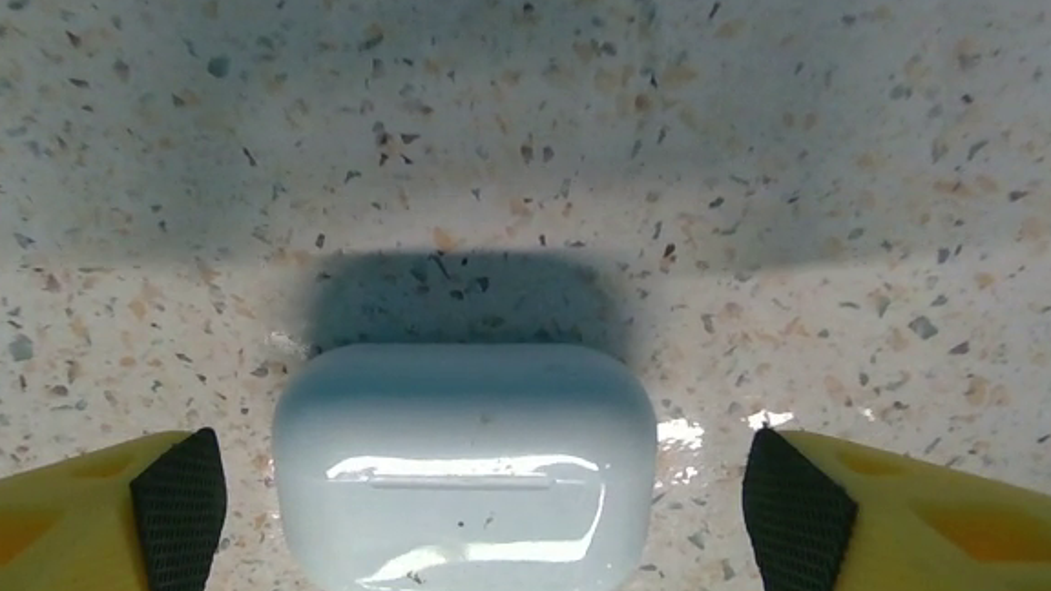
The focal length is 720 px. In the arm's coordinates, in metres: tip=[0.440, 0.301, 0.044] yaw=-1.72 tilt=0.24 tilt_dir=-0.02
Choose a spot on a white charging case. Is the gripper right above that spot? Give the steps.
White charging case: at (466, 451)
Where the gripper would land: (483, 431)
Gap right in the picture ≈ -0.003 m
Gap up in the picture ≈ -0.002 m
Picture right, in the arm's axes = (cos(yaw), sin(yaw)) = (cos(-1.72), sin(-1.72)) = (-0.149, -0.989)
Picture up, in the arm's axes = (-sin(yaw), cos(yaw)) = (0.989, -0.149)
Move = gap right · picture right + gap up · picture up = -0.003 · (-0.149, -0.989) + (-0.002) · (0.989, -0.149) = (-0.002, 0.003) m
Target = tip + move = (0.440, 0.301) + (-0.002, 0.003) = (0.438, 0.304) m
Length of the move = √((-0.002)² + 0.003²) = 0.004 m
Lined up (within 0.02 m)? 0.004 < 0.02, so yes
